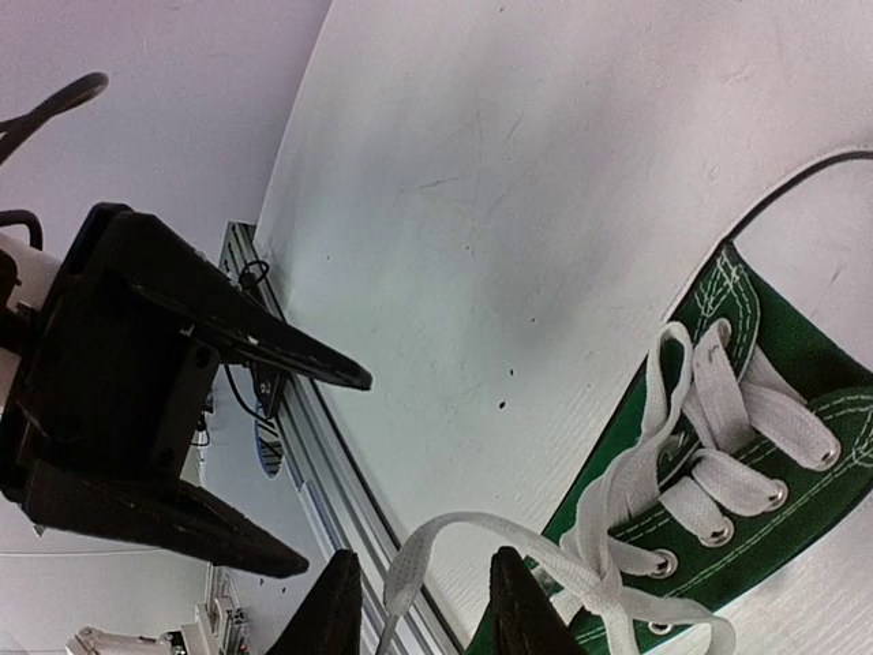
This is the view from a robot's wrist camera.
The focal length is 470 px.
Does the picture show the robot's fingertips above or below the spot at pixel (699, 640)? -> Above.
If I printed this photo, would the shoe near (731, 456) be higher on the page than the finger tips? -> Yes.
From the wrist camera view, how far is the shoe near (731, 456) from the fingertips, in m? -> 0.074 m.
